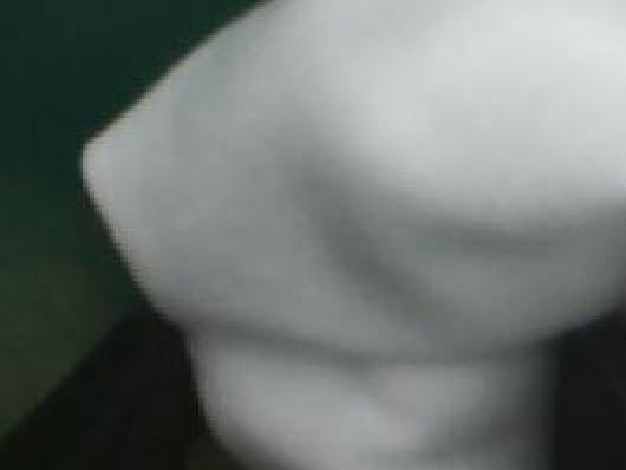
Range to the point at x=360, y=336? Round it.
The depth is 4 in.
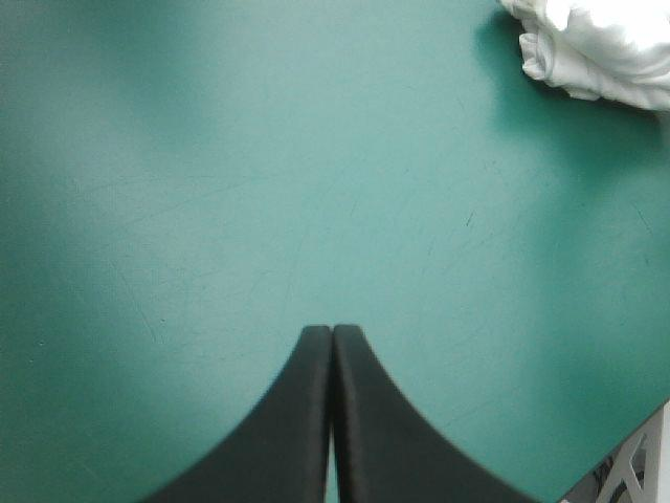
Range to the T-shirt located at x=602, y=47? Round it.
The depth is 20 in.
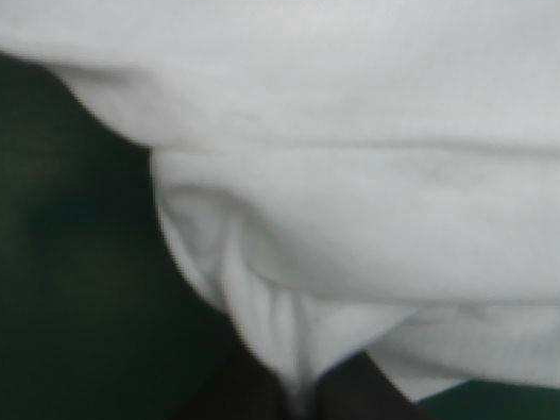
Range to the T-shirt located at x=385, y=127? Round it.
The depth is 3 in.
